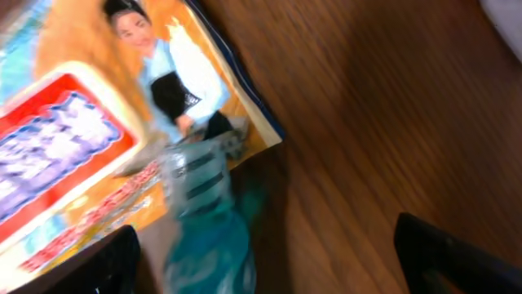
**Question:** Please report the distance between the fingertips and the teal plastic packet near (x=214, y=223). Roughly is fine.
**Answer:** 5 centimeters

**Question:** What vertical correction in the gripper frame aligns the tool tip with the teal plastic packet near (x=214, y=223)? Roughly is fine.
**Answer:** down by 2 centimeters

